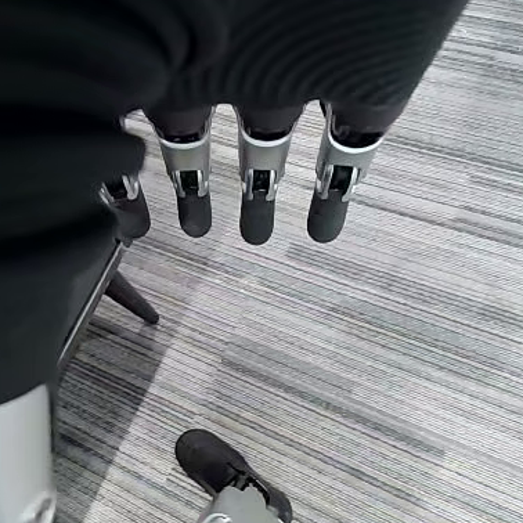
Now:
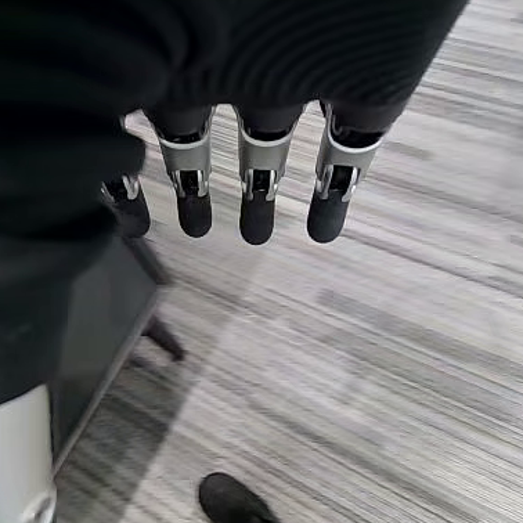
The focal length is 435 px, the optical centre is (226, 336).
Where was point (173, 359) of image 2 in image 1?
[147, 324]
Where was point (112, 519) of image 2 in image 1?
[95, 481]
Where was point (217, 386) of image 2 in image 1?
[192, 347]
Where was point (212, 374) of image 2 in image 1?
[186, 335]
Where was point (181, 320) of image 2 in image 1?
[154, 285]
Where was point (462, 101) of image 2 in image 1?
hidden
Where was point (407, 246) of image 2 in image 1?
[371, 195]
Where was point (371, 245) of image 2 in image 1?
hidden
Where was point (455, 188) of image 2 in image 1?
[418, 132]
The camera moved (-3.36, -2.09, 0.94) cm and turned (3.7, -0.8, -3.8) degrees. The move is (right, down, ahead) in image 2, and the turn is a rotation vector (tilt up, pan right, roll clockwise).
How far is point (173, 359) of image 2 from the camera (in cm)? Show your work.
Match in image 1: (147, 324)
Lens distortion: small
Corrected for the turn = (147, 324) rotated by (-3.7, 0.8, 3.8) degrees = (153, 347)
Shift in x = 153 - 173 = -20 px
Pixels from centre = 153 - 226 = -73 px
Depth = (focal length * move right - pixels from centre * move ahead) / shift = (435 * (-3.36) - (-73) * 0.94) / (-20) = (-1461.6 - (-68.62)) / (-20) = -1392.98 / (-20) = 69.6 cm
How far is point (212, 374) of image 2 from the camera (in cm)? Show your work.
Match in image 1: (186, 335)
Lens distortion: small
Corrected for the turn = (186, 335) rotated by (-3.7, 0.8, 3.8) degrees = (191, 361)
Shift in x = 191 - 212 = -21 px
Pixels from centre = 191 - 226 = -35 px
Depth = (focal length * move right - pixels from centre * move ahead) / shift = (435 * (-3.36) - (-35) * 0.94) / (-21) = (-1461.6 - (-32.9)) / (-21) = -1428.7 / (-21) = 68.0 cm
